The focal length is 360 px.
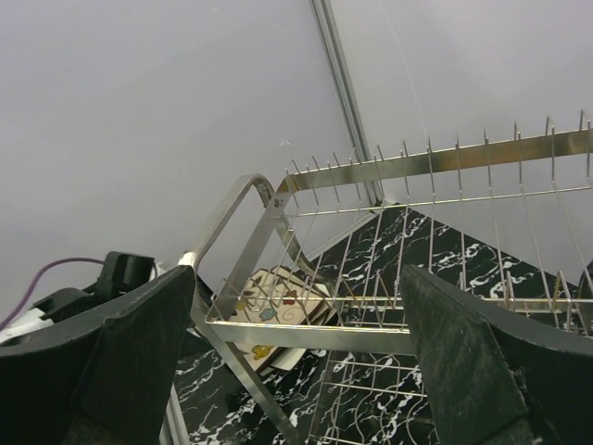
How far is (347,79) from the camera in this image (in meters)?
0.85

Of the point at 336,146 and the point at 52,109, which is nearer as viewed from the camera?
the point at 52,109

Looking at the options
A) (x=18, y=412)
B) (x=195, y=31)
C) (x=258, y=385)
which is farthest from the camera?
(x=195, y=31)

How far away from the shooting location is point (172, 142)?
746mm

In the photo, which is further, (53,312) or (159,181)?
(159,181)

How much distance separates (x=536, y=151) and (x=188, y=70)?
0.62 metres

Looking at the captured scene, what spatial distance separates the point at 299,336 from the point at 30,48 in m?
0.65

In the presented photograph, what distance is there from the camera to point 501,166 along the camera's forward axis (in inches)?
24.42

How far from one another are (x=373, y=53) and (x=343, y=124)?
0.21 metres

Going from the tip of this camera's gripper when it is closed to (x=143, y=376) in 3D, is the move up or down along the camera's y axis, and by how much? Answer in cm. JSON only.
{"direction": "down", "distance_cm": 2.3}

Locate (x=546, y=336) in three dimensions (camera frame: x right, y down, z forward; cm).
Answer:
(5.0, 2.3, 7.3)

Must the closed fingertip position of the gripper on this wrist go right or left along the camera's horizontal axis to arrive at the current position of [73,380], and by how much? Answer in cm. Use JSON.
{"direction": "left", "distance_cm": 4.3}

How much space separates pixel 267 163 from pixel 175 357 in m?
0.76

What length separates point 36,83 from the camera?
608 millimetres

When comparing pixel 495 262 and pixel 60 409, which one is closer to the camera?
pixel 60 409

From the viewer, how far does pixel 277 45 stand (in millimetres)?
771

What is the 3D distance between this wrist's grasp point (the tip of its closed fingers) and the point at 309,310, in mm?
603

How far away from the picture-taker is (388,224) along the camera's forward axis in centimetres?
93.3

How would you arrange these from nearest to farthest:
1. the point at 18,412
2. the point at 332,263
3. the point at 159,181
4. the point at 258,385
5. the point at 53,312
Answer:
1. the point at 18,412
2. the point at 258,385
3. the point at 53,312
4. the point at 159,181
5. the point at 332,263

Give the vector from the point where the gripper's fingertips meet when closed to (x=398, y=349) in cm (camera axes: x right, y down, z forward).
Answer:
(7.5, 7.2, 12.0)

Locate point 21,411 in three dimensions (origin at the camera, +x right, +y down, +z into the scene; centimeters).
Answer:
(-4.6, 3.0, 5.9)

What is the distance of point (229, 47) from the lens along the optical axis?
72.9 centimetres

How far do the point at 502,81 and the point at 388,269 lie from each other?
0.43 meters

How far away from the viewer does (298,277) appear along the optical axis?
0.84 metres

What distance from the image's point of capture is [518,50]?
48.7 cm

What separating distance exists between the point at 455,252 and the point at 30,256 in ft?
2.84

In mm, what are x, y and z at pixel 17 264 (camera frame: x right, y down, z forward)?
(-547, 74, 693)
